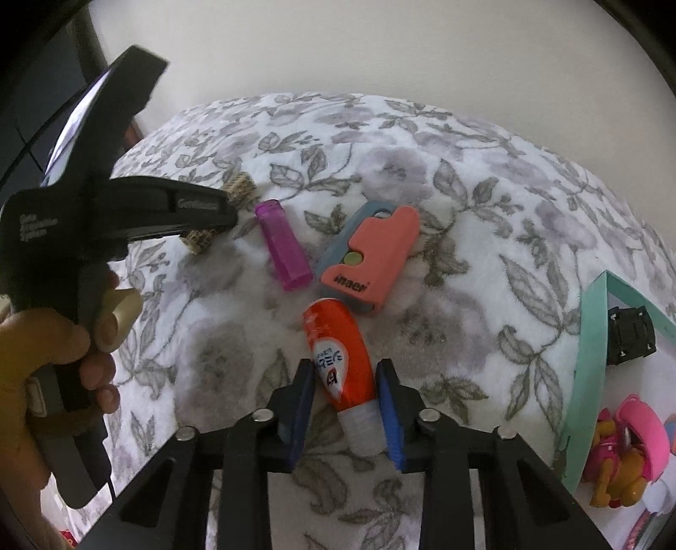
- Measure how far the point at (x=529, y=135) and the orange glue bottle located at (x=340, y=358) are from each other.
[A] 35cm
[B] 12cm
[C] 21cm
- [A] 35cm
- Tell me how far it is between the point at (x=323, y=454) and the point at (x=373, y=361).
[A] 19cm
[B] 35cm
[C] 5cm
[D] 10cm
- [C] 5cm
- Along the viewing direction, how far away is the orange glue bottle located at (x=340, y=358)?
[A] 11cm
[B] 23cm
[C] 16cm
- [A] 11cm
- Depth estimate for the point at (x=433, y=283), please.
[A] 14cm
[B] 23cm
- [A] 14cm
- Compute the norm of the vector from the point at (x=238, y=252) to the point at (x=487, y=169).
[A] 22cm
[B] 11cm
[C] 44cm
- [A] 22cm
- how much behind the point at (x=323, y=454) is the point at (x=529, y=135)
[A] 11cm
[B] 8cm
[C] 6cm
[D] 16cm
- [A] 11cm
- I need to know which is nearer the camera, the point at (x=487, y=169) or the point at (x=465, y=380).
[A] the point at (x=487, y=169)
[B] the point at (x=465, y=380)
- [B] the point at (x=465, y=380)
